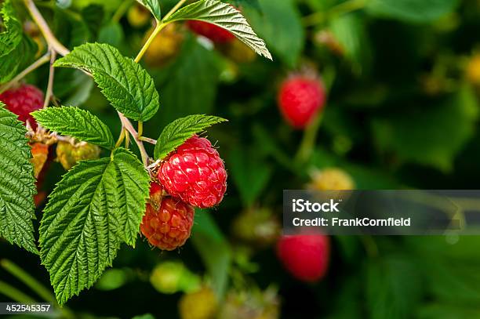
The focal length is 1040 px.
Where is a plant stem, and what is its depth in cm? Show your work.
Location: (50, 80)
Opposite edges: (46, 106), (54, 50)
Size in pixels = sqrt((54 - 46)^2 + (106 - 50)^2) = 57 px
Real size: about 1.7 cm
Distance = focal length * real size / size in pixels = 1040 * 1.7 / 57 = 31.0 cm
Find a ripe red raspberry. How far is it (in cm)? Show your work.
Location: (194, 173)
Opposite edges: (177, 148), (216, 204)
Size in pixels = sqrt((216 - 177)^2 + (204 - 148)^2) = 68 px
Real size: about 1.9 cm
Distance = focal length * real size / size in pixels = 1040 * 1.9 / 68 = 29.1 cm
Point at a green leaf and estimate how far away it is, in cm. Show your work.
Location: (92, 220)
Opposite edges: (54, 289), (129, 153)
Size in pixels = sqrt((129 - 54)^2 + (289 - 153)^2) = 155 px
Real size: about 4.2 cm
Distance = focal length * real size / size in pixels = 1040 * 4.2 / 155 = 28.2 cm
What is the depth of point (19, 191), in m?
0.285
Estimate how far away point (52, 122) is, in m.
0.283
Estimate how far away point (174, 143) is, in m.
0.286
